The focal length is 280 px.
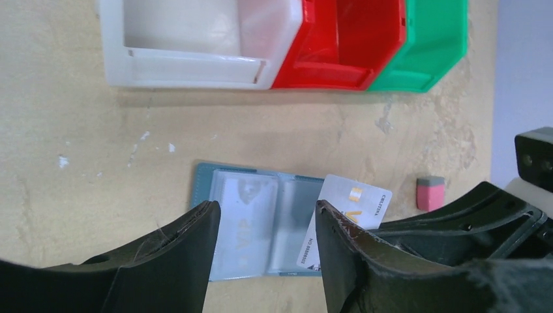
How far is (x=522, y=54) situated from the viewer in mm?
526

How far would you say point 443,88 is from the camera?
0.449 metres

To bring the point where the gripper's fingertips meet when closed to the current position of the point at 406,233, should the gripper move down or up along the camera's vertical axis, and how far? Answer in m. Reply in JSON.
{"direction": "down", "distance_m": 0.032}

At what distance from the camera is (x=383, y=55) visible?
0.270 metres

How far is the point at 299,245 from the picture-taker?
290 millimetres

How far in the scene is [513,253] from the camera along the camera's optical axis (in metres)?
0.195

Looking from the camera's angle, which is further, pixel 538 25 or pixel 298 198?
pixel 538 25

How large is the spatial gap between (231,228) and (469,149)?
483 millimetres

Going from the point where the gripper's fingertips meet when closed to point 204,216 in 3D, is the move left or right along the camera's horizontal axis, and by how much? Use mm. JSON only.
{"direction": "left", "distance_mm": 25}

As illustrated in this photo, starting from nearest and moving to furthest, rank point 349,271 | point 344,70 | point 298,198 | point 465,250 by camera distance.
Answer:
point 349,271, point 465,250, point 344,70, point 298,198

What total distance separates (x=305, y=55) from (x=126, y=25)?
0.163 m

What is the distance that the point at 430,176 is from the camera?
0.444m

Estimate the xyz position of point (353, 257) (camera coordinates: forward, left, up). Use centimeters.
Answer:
(7.9, -2.0, -2.8)

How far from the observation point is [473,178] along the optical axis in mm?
531

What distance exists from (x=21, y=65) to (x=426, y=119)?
463 mm

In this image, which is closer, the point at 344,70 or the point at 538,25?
the point at 344,70

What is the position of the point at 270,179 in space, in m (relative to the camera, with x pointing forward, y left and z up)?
(0.262, 0.010, -0.019)

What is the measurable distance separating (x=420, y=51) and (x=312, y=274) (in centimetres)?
30.7

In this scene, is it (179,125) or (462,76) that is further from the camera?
(462,76)

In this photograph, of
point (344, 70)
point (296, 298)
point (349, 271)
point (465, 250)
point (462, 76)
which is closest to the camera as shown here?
point (349, 271)

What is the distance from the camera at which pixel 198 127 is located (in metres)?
0.236

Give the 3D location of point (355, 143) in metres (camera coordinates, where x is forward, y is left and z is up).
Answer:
(0.343, -0.091, 0.020)

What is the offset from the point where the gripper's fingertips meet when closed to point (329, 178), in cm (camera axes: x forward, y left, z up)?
(6.8, -4.5, 1.0)

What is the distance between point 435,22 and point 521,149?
196 mm

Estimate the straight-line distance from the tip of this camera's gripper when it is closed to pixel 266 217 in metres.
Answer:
0.118

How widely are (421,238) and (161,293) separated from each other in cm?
19.6

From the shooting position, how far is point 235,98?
25.3 cm
